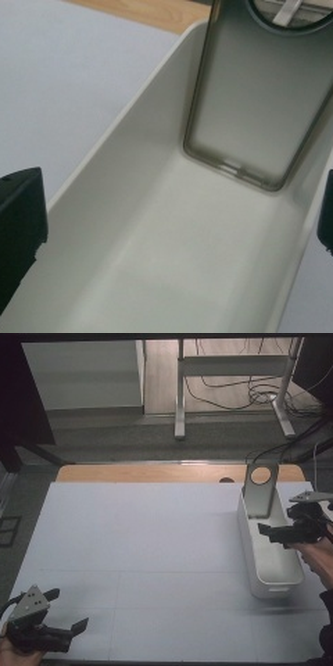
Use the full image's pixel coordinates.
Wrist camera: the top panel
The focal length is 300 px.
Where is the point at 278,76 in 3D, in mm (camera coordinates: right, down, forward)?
(65, -53, 179)

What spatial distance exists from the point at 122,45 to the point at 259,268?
267 mm

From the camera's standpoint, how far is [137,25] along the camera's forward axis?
35.3 centimetres

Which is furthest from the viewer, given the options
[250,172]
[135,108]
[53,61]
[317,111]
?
[53,61]

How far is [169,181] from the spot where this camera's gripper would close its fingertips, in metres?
0.121

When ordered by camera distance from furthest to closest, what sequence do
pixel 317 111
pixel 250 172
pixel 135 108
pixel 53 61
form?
pixel 53 61
pixel 250 172
pixel 317 111
pixel 135 108

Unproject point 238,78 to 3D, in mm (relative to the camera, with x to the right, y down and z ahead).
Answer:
(45, -55, 191)

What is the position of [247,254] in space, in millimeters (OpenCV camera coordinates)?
(54, 59, 204)

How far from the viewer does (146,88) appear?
0.158 metres

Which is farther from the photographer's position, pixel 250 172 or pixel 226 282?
pixel 250 172

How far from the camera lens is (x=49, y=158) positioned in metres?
0.253

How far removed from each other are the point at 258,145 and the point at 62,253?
145mm

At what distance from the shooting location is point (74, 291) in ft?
0.602

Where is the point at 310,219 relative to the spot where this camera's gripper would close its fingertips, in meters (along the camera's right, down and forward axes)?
(0.051, 0.014, 0.004)

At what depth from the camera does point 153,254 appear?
0.205 metres

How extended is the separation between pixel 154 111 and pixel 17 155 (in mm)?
146

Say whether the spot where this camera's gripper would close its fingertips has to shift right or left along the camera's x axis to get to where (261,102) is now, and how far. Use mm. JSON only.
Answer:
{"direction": "right", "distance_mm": 56}

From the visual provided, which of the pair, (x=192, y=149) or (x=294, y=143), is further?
(x=192, y=149)

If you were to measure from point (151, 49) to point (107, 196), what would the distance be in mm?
214

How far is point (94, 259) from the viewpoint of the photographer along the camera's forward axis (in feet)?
0.648

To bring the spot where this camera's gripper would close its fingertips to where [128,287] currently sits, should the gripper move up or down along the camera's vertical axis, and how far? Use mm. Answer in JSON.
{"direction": "down", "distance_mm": 72}

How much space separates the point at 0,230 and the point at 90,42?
12.55 inches

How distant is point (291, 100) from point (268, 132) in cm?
2.7

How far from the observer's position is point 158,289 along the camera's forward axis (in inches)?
7.62

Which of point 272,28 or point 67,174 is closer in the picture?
point 272,28

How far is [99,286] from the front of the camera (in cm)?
19.3

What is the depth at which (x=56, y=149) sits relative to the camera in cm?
25.9
